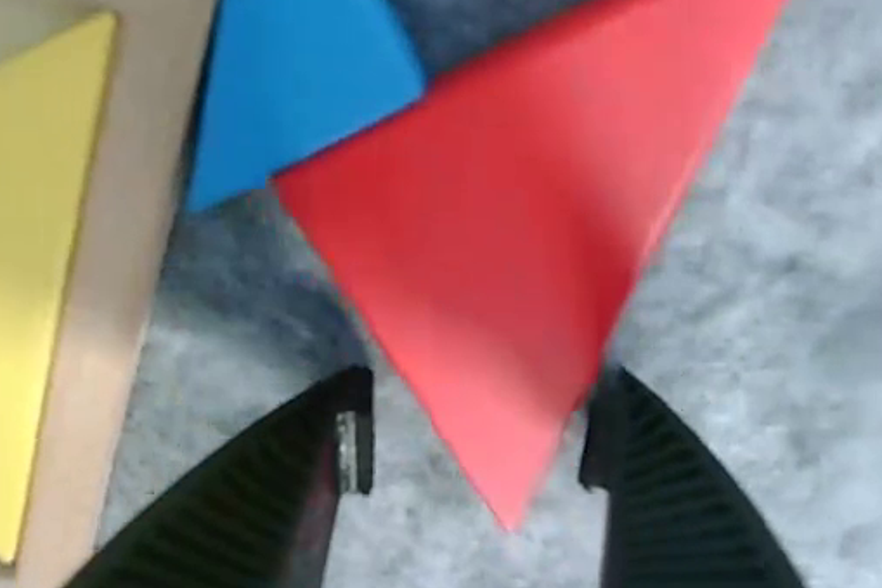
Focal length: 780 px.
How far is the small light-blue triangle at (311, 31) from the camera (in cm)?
8.7
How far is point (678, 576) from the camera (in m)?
0.083
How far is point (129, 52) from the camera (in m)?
0.091
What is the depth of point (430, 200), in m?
0.096
